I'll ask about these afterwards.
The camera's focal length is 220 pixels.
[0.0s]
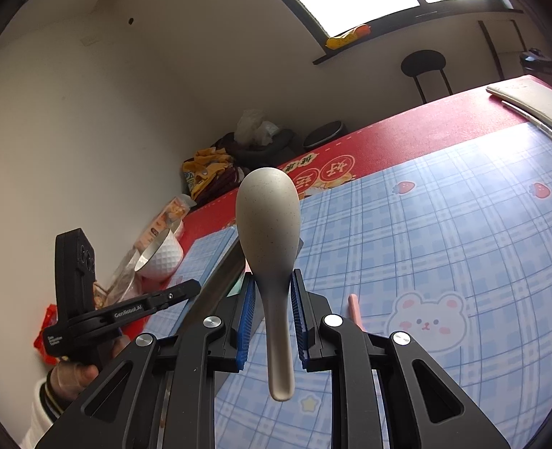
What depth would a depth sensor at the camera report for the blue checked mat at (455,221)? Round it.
The estimated depth of the blue checked mat at (455,221) from the camera is 16 cm.
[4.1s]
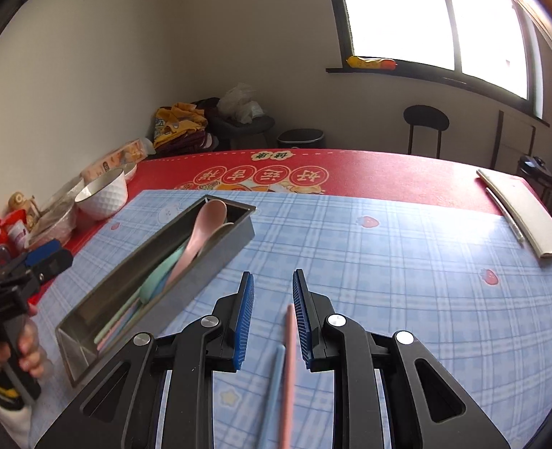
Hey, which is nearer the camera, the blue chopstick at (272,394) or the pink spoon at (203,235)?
From the camera's viewpoint, the closer of the blue chopstick at (272,394) and the pink spoon at (203,235) is the blue chopstick.
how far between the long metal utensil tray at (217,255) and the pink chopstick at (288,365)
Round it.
From the long metal utensil tray at (217,255) to the pink chopstick at (288,365) it is 13 cm.
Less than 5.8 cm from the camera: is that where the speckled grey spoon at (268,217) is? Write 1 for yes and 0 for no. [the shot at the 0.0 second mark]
0
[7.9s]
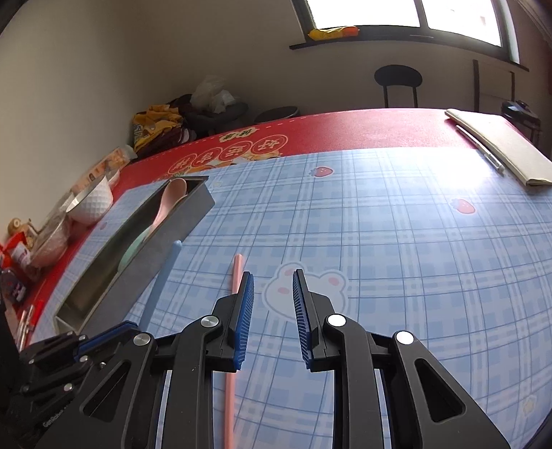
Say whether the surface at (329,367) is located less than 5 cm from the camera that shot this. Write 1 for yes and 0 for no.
0
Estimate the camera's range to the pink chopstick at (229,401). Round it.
The range from the camera to the pink chopstick at (229,401) is 11 cm.
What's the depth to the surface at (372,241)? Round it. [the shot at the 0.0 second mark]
Seen from the camera, the surface at (372,241) lies at a depth of 22 cm.
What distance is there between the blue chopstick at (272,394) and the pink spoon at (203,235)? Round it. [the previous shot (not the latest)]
The 3D distance between the blue chopstick at (272,394) and the pink spoon at (203,235) comes to 19 cm.
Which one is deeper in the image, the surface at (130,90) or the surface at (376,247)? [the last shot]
Between the surface at (376,247) and the surface at (130,90), the one lying at greater depth is the surface at (130,90).
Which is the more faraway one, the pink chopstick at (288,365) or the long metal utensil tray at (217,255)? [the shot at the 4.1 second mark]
Between the pink chopstick at (288,365) and the long metal utensil tray at (217,255), the greater distance from the camera belongs to the long metal utensil tray.
